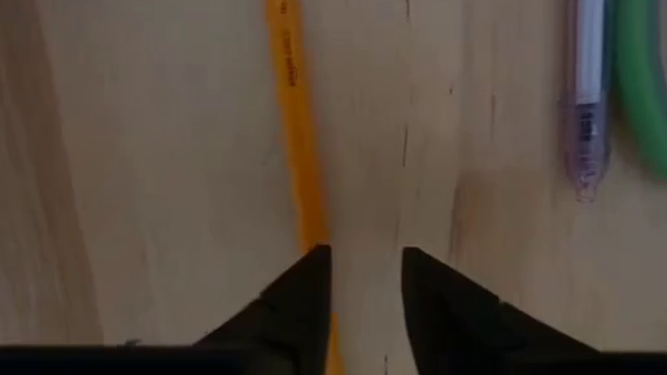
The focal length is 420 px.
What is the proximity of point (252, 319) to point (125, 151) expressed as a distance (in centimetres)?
7.9

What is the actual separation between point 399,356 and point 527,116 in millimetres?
83

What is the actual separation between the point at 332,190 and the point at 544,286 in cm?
7.2

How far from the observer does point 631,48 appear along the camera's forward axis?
10.4 centimetres

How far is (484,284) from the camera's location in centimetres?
12.8

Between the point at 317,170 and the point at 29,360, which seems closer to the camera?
the point at 29,360

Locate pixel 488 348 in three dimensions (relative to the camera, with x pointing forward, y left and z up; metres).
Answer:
(0.060, -0.022, -0.023)

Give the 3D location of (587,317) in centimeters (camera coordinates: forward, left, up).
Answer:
(13.0, -8.0, -4.1)

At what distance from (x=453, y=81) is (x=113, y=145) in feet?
0.32

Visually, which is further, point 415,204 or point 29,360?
point 415,204

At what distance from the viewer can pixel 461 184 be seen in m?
0.12

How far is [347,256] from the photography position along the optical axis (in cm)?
12.7

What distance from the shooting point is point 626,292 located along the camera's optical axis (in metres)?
0.13

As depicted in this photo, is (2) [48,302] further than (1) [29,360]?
Yes

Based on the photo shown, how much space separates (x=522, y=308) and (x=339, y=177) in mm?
71

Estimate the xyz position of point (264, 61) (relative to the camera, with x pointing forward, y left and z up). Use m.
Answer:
(0.115, 0.019, 0.034)

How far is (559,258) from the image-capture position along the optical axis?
0.13 metres

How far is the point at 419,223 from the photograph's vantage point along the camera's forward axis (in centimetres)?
12.4

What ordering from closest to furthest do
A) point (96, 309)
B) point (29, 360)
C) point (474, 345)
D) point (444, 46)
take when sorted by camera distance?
point (29, 360) → point (474, 345) → point (444, 46) → point (96, 309)

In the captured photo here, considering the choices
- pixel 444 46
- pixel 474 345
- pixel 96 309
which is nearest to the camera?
pixel 474 345

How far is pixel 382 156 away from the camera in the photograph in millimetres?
120

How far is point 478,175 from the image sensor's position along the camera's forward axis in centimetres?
12.1

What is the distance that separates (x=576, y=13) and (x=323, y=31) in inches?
2.56
